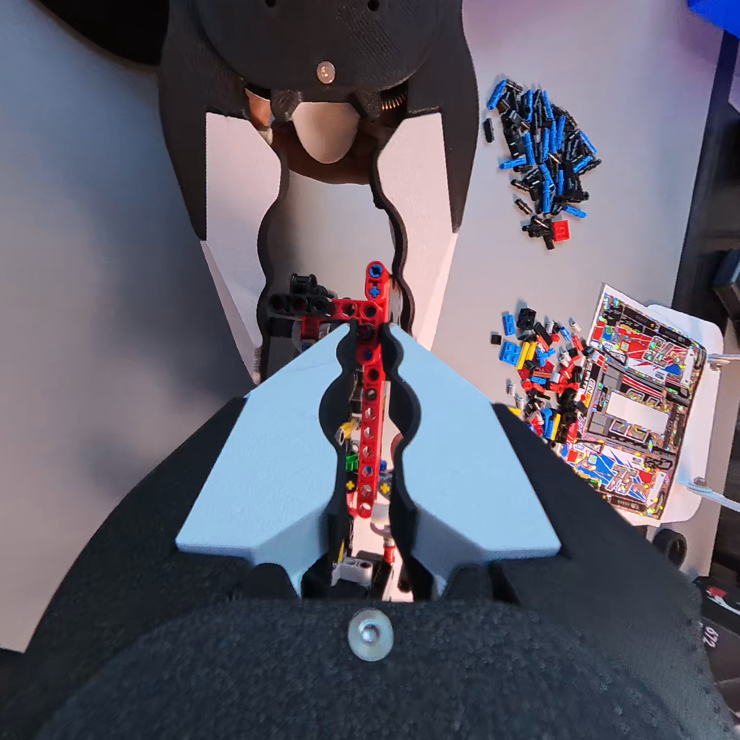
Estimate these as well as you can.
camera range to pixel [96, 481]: 20 cm.
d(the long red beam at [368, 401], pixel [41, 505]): 18 cm.
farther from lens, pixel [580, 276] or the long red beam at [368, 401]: Pixel [580, 276].
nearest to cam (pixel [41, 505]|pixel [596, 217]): Pixel [41, 505].
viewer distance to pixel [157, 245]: 21 cm.
